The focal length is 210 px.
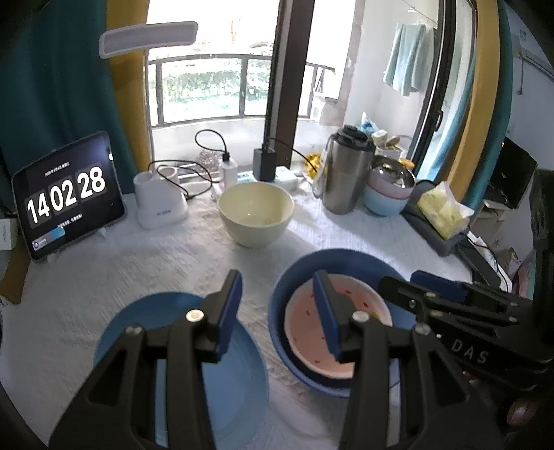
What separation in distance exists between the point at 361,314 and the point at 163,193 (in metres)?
0.379

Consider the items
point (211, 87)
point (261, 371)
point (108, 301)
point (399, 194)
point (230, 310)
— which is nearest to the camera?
point (230, 310)

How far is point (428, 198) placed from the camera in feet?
1.303

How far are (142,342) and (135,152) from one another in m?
0.407

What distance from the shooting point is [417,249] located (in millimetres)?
364

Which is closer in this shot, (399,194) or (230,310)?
(230,310)

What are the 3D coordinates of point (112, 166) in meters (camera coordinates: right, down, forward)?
(-0.306, -0.106, 0.301)

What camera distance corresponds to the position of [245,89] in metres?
1.684

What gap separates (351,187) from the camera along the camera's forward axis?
0.384m

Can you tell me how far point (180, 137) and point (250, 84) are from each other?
2.653ft

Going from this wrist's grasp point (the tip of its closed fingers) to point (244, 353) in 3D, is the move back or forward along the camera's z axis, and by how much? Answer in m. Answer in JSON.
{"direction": "forward", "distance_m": 0.056}

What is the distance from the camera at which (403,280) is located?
12.7cm

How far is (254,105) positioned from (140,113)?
1790 millimetres

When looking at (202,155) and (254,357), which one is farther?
(202,155)

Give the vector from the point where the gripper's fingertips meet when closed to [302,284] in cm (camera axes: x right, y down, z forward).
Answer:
(3.1, 3.5, 10.1)

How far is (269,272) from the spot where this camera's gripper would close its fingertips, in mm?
180

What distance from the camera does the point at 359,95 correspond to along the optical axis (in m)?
1.984

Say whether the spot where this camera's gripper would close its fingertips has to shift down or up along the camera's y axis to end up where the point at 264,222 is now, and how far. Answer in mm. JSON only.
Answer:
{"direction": "up", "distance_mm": 36}

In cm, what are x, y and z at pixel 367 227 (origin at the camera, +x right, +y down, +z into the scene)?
(18.9, 0.9, 40.7)

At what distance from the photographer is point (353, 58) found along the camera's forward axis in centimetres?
163.4

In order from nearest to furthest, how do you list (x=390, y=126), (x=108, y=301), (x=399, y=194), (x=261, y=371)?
(x=261, y=371), (x=108, y=301), (x=399, y=194), (x=390, y=126)

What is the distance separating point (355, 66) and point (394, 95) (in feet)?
1.957

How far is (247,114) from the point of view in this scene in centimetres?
185.0

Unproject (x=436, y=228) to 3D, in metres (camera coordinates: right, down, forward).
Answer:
(0.363, 0.013, 0.380)

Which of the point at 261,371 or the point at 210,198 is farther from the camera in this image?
the point at 210,198

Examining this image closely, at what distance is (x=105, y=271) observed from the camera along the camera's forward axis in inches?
9.82

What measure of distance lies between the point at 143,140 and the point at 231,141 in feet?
5.178
